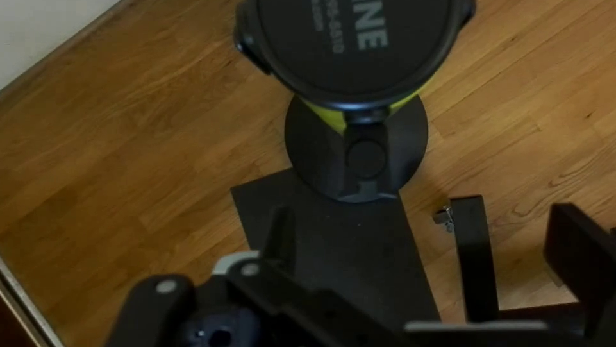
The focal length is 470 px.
Q1. Give the 3D distance separating the black plastic clip near (x=366, y=159) and point (x=565, y=235). Reply in plain English.
A1. That's roughly 6.7 cm.

Q2. How far away does point (x=504, y=293) sit from the point where this was shot? Reply in plain English.
A2. The camera is 114.7 cm from point (x=504, y=293).

Q3. Could you estimate how far the black plastic clip near (x=366, y=159) is from the camera? Reply in plain English.
A3. Estimated at 14.6 cm.

Q4. If I'm looking through this camera, how far away is point (x=215, y=236)? Reply in plain English.
A4. Somewhere near 121.1 cm.

Q5. How far is point (x=565, y=235) from me, looking through this camera? Reply in plain English.
A5. It's 14.5 cm away.

